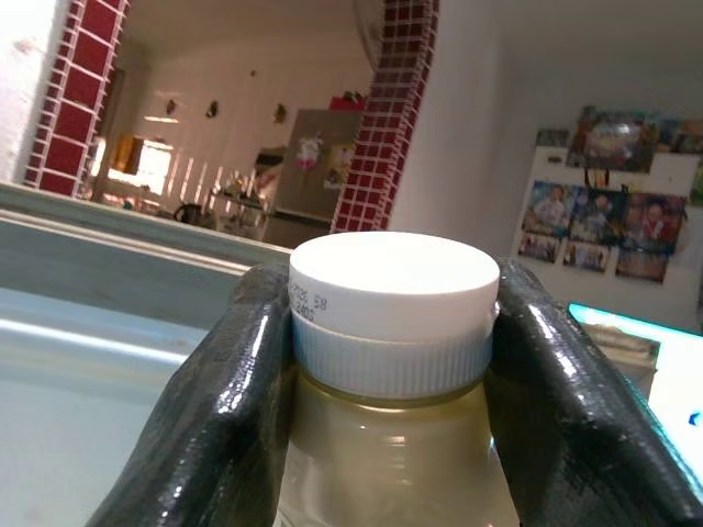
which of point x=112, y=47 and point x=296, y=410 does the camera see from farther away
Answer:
point x=112, y=47
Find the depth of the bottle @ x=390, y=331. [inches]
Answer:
2.6
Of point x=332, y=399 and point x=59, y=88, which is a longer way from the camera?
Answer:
point x=59, y=88
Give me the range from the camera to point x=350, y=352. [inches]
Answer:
2.6
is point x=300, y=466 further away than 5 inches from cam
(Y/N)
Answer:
N
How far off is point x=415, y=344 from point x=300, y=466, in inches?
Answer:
1.3
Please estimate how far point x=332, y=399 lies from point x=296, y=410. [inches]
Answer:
0.4
